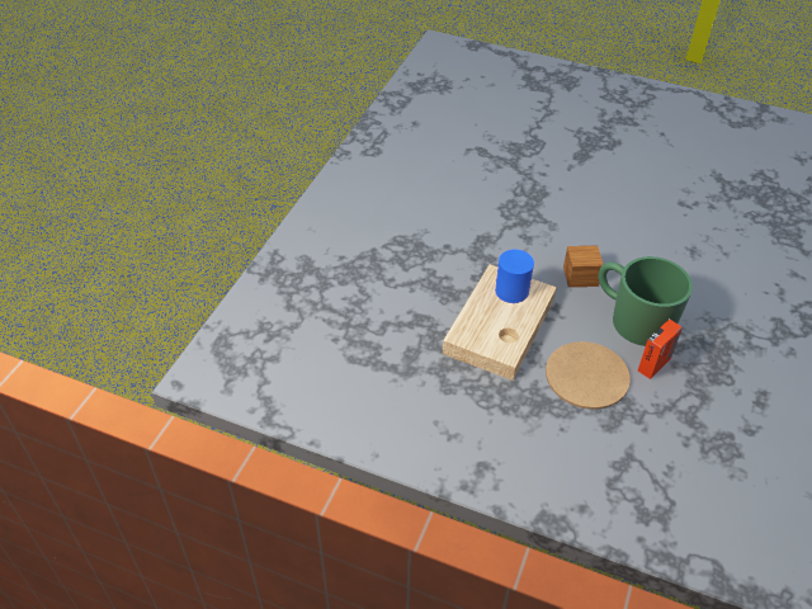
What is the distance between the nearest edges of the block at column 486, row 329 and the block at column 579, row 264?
3.1 centimetres.

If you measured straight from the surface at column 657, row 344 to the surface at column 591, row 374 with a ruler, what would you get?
8.4 centimetres.

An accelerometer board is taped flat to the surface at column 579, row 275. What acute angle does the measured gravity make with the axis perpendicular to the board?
90 degrees.

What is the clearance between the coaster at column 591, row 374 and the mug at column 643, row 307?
2.9 centimetres.

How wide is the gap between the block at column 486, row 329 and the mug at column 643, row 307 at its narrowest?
5.3 centimetres.

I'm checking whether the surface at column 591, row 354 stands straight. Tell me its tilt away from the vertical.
90 degrees.

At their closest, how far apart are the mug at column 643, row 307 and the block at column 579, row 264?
1.2 centimetres.

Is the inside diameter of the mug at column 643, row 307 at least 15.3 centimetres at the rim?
No.

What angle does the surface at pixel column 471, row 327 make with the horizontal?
0 degrees.

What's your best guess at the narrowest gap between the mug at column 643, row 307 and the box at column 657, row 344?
0.5 centimetres.

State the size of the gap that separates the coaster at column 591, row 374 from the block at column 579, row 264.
9.3 centimetres.

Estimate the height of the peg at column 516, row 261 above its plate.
5.1 centimetres.

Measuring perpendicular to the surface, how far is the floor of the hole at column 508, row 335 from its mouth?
1.4 centimetres.

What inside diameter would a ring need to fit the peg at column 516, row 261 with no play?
4.2 centimetres.

